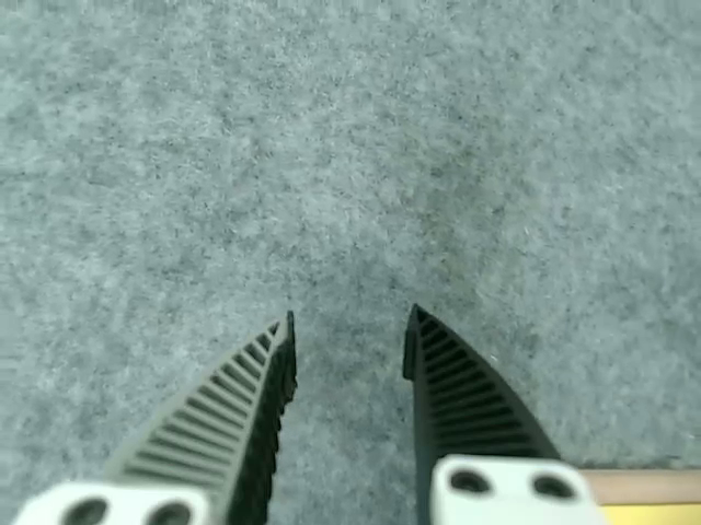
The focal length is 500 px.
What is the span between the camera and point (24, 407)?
0.135 m

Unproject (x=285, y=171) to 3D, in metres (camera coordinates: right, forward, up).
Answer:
(-0.017, 0.156, 0.027)

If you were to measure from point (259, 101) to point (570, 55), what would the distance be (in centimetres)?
11.9

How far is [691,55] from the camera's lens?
0.663 feet

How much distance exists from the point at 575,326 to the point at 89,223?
0.529 feet

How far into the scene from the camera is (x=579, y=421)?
0.173m

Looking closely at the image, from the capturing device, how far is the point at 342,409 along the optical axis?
6.03 inches

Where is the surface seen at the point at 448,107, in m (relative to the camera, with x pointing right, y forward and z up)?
(0.038, 0.174, 0.052)

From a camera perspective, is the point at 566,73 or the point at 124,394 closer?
the point at 124,394

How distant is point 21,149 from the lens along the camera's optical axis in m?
0.140

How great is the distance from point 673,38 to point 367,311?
0.170m

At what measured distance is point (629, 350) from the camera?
18.0 centimetres

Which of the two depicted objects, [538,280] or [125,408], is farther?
[538,280]

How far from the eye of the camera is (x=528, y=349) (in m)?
0.170

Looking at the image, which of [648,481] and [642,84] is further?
[642,84]

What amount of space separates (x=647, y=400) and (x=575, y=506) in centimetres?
13.7

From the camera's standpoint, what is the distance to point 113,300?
14.1cm

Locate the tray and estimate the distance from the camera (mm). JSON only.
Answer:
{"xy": [646, 487], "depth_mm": 173}
